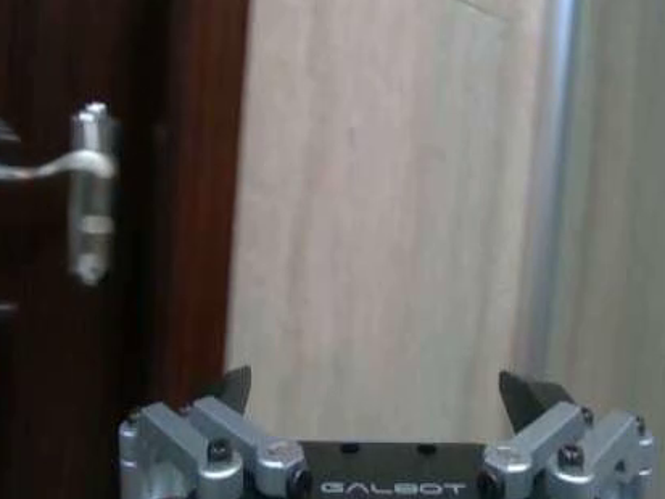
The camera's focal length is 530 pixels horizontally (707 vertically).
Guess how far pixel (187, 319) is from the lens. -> 22.3 inches or so.
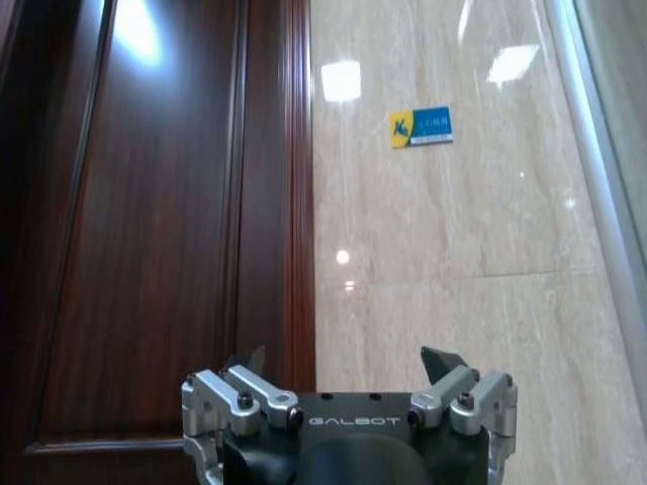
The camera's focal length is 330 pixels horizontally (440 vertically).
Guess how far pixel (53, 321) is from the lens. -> 29.8 inches or so.
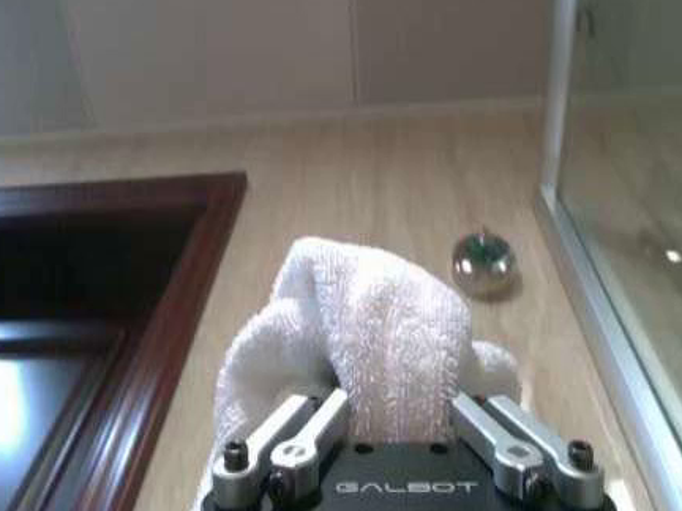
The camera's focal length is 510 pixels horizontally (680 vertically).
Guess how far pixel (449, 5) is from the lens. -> 41.6 inches or so.
